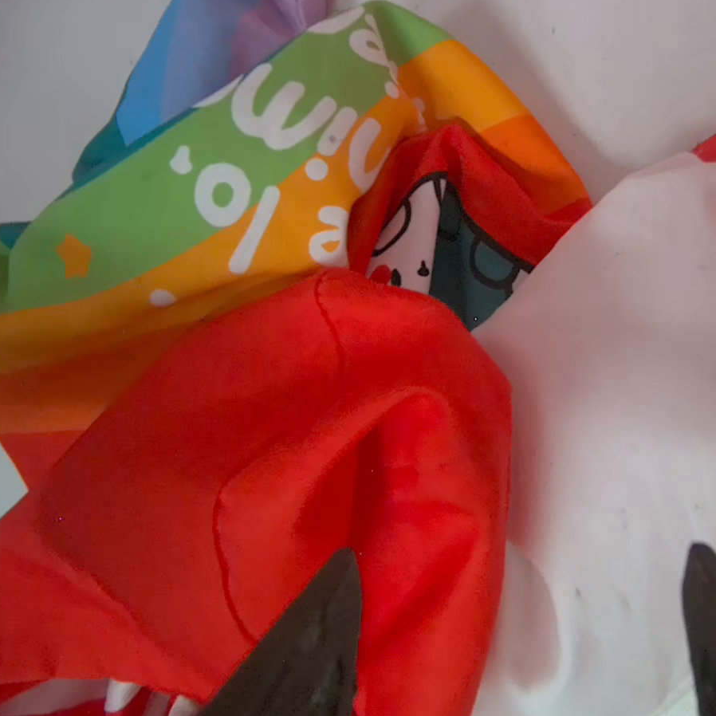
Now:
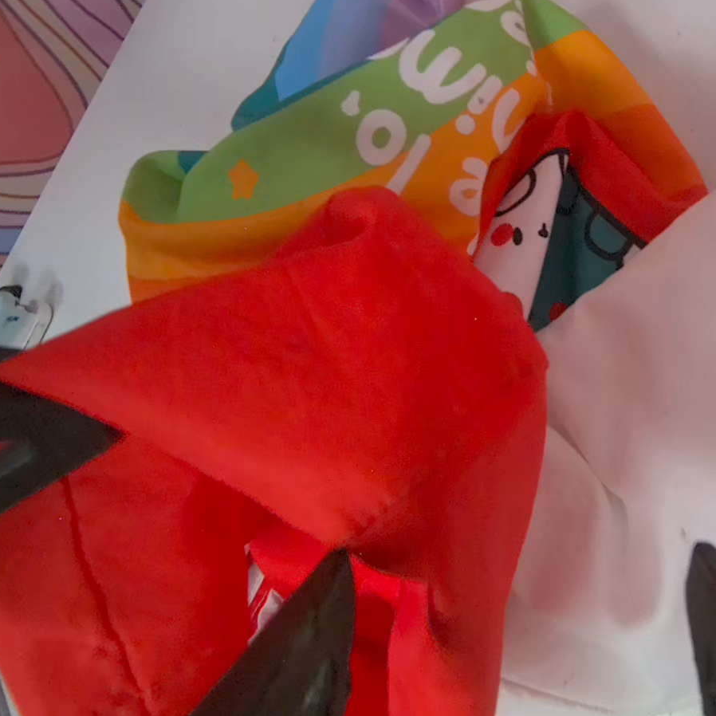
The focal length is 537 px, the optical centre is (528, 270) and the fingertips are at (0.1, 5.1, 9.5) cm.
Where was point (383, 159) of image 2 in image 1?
[228, 219]
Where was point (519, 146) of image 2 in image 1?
[389, 177]
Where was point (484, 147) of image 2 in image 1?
[341, 192]
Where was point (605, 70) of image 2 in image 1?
[475, 82]
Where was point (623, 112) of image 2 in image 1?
[499, 125]
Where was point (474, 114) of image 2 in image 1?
[326, 156]
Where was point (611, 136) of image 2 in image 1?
[490, 152]
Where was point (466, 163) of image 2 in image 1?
[323, 213]
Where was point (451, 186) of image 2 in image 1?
[309, 240]
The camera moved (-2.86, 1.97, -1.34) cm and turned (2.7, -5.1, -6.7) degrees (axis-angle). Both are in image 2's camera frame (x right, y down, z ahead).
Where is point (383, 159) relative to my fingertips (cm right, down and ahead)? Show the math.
Match in image 1: (228, 219)
Lens distortion: small
Without the rotation = (228, 219) rotated by (-2.7, 5.1, 6.7) degrees = (295, 216)
Parallax in x = 295 - 383 = -88 px
Pixels from centre = 295 - 528 = -233 px
Depth = (focal length * move right - pixels from centre * move ahead) / parallax = (537 * (-2.86) - (-233) * (-1.34)) / (-88) = (-1535.82 - 312.22) / (-88) = -1848.04 / (-88) = 21.0 cm
Right of the camera ~ -5.7 cm
Down from the camera ~ -4.1 cm
From the fingertips = (right, down, depth) - fingertips = (-5.7, -4.1, 21.0) - (0.1, 5.1, 9.5) = (-5.8, -9.2, 11.5) cm
Between the fingers? no
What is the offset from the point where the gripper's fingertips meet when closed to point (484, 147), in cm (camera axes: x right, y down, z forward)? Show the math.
Match in image 1: (341, 192)
Lens distortion: small
Without the rotation = (341, 192) rotated by (-2.7, 5.1, 6.7) degrees = (403, 201)
Parallax in x = 403 - 484 = -81 px
Pixels from centre = 403 - 528 = -125 px
Depth = (focal length * move right - pixels from centre * move ahead) / parallax = (537 * (-2.86) - (-125) * (-1.34)) / (-81) = (-1535.82 - 167.5) / (-81) = -1703.32 / (-81) = 21.0 cm
Right of the camera ~ -1.7 cm
Down from the camera ~ -4.5 cm
From the fingertips = (right, down, depth) - fingertips = (-1.7, -4.5, 21.0) - (0.1, 5.1, 9.5) = (-1.8, -9.6, 11.5) cm
Between the fingers? no
